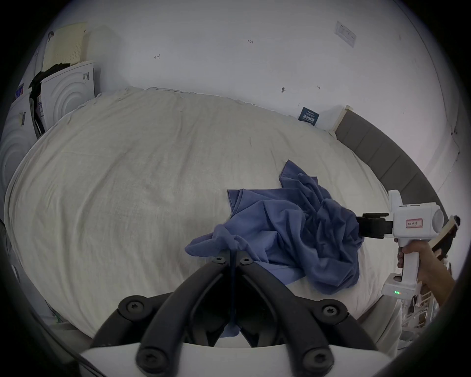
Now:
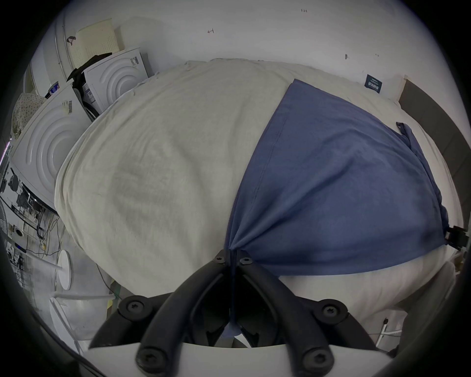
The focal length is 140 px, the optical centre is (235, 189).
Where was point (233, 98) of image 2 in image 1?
[114, 152]
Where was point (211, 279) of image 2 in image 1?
on the gripper
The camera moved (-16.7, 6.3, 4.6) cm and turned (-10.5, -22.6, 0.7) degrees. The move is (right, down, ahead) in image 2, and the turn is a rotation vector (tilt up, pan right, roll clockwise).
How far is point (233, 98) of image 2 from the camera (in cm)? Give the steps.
In image 1: (114, 152)
Lens distortion: too large to triangulate
Depth ≈ 25.9 cm
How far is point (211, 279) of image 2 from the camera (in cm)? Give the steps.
In image 1: it moves with the camera, so can't triangulate
Depth ≈ 6.7 cm
